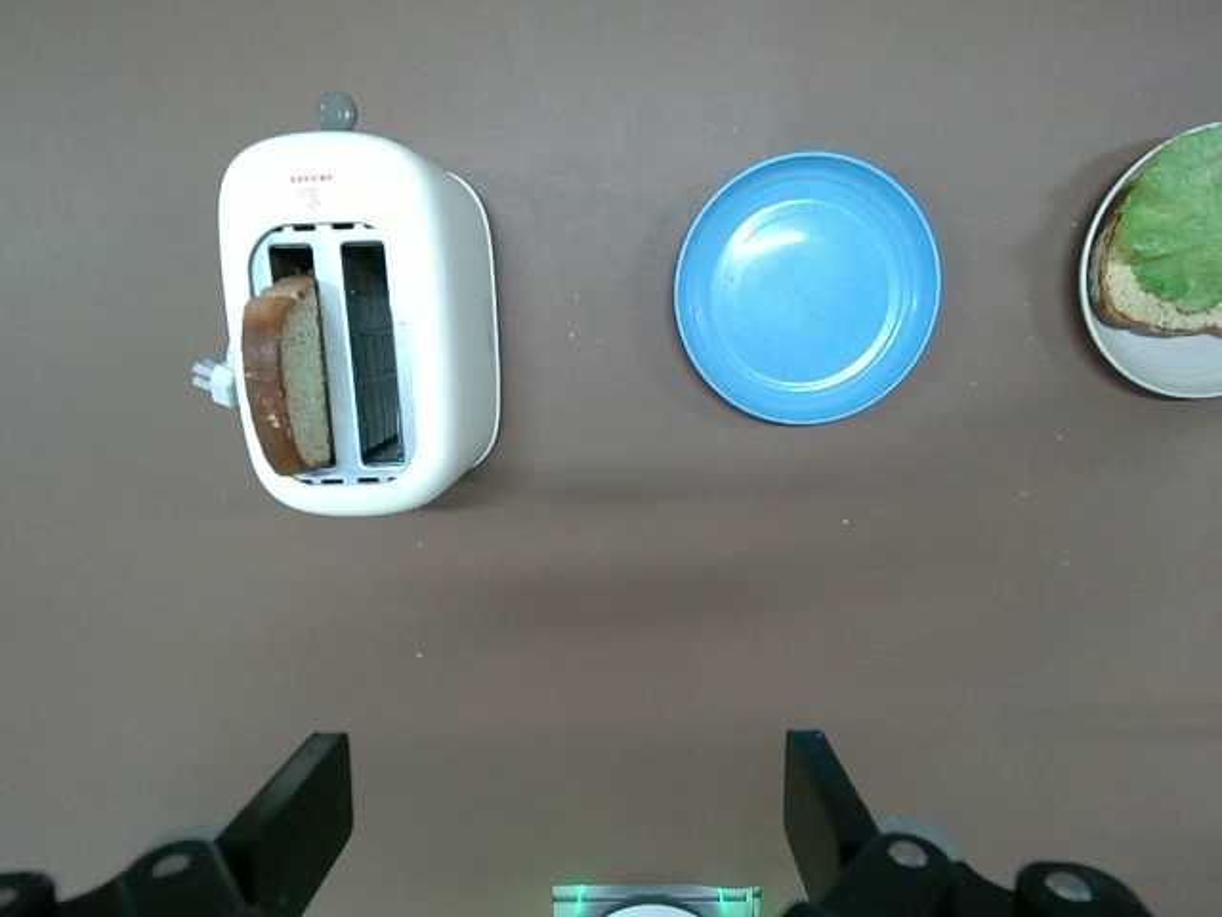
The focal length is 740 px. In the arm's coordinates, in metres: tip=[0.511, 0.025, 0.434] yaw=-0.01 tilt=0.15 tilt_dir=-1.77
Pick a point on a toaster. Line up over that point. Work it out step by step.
Toaster: pixel (337, 205)
Spot straight below the gripper: (619, 414)
Gap right in the picture ≈ -0.148 m
Gap up in the picture ≈ 0.147 m
Picture right, in the arm's axes = (cos(yaw), sin(yaw)) = (cos(-0.01), sin(-0.01)) = (1.000, -0.010)
Picture up, in the arm's axes = (-sin(yaw), cos(yaw)) = (0.010, 1.000)
Move = gap right * picture right + gap up * picture up = -0.148 * (1.000, -0.010) + 0.147 * (0.010, 1.000) = (-0.147, 0.148) m
Goal = tip + move = (0.511, 0.025) + (-0.147, 0.148) = (0.364, 0.173) m
Length of the move = sqrt((-0.147)^2 + 0.148^2) = 0.209 m
Lined up before moving (within 0.02 m)? 0.209 >= 0.02, so no
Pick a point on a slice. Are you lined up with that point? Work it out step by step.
Slice: pixel (281, 319)
Spot straight below the gripper: (619, 414)
Gap right in the picture ≈ -0.166 m
Gap up in the picture ≈ 0.087 m
Picture right, in the arm's axes = (cos(yaw), sin(yaw)) = (cos(-0.01), sin(-0.01)) = (1.000, -0.010)
Picture up, in the arm's axes = (-sin(yaw), cos(yaw)) = (0.010, 1.000)
Move = gap right * picture right + gap up * picture up = -0.166 * (1.000, -0.010) + 0.087 * (0.010, 1.000) = (-0.165, 0.089) m
Goal = tip + move = (0.511, 0.025) + (-0.165, 0.089) = (0.346, 0.114) m
Length of the move = sqrt((-0.165)^2 + 0.089^2) = 0.187 m
Lined up (within 0.02 m)? 0.187 >= 0.02, so no
